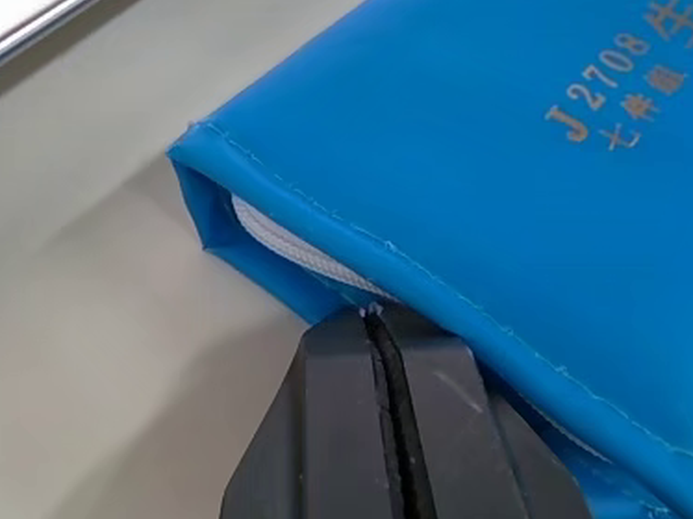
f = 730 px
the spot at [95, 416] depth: 4.0 inches
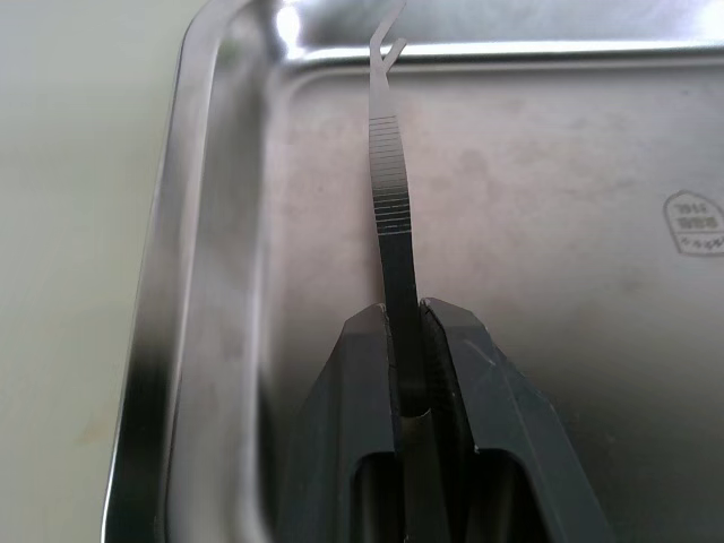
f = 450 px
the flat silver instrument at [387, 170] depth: 4.1 inches
